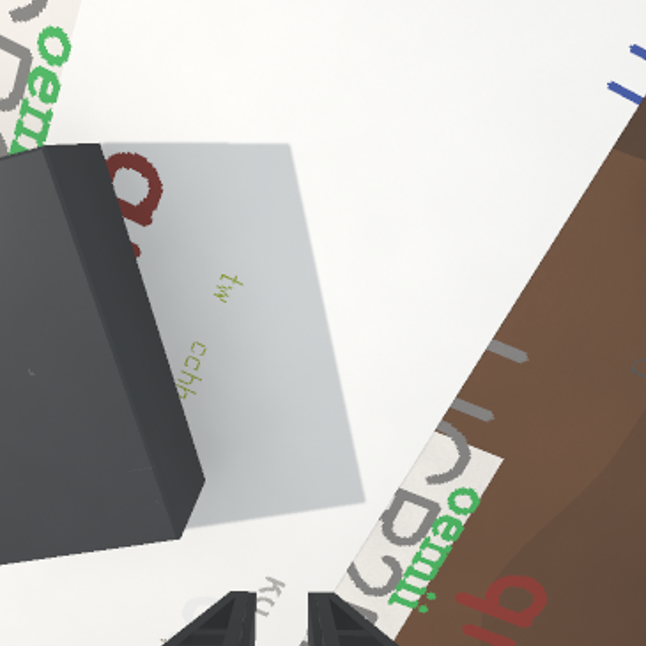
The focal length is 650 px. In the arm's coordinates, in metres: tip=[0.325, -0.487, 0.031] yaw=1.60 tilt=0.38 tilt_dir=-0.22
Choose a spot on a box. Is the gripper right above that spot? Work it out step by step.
Box: at (9, 354)
Spot straight below the gripper: (304, 462)
Error right in the picture ≈ -0.076 m
Error up in the picture ≈ 0.046 m
Picture right, in the arm's axes = (cos(yaw), sin(yaw)) = (cos(1.60), sin(1.60)) = (-0.029, 1.000)
Picture up, in the arm's axes = (-sin(yaw), cos(yaw)) = (-1.000, -0.029)
Move = error right × picture right + error up × picture up = -0.076 × (-0.029, 1.000) + 0.046 × (-1.000, -0.029) = (-0.044, -0.077) m
Target = tip + move = (0.325, -0.487) + (-0.044, -0.077) = (0.281, -0.564) m
Length of the move = √((-0.044)² + (-0.077)²) = 0.089 m
Lined up (within 0.02 m)? 0.089 ≥ 0.02, so no
